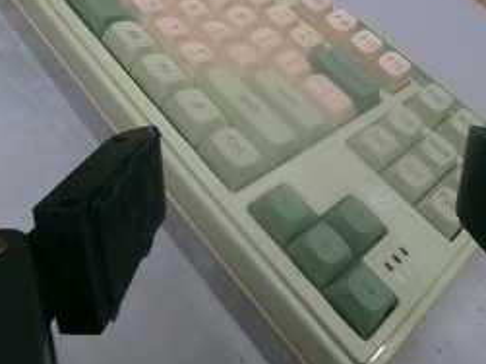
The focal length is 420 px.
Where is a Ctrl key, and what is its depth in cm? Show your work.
Position in the image: (231, 155)
Endpoints: (214, 134), (250, 179)
Span in the image = √((250 - 214)² + (179 - 134)²) = 58 px
True span ≈ 2.2 cm
Distance from the camera = focal length × true span / span in the image = 420 × 2.2 / 58 = 15.9 cm
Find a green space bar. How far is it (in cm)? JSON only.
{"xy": [99, 10], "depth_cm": 18.4}
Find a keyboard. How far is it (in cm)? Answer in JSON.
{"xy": [213, 51], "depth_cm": 19.3}
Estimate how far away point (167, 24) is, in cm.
19.0
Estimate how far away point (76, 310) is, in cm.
6.8
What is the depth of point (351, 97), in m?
0.196
